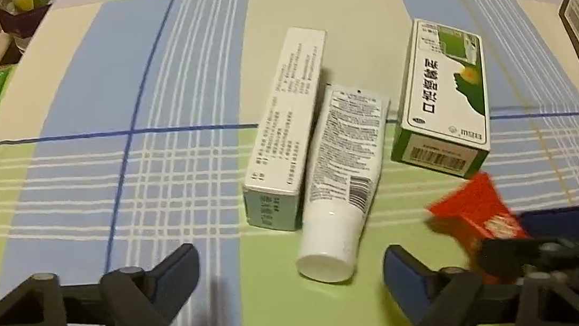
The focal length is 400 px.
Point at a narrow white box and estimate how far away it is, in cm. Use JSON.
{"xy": [278, 158], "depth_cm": 19.2}
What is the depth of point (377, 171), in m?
0.223
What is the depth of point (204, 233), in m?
0.208
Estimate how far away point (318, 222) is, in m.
0.186
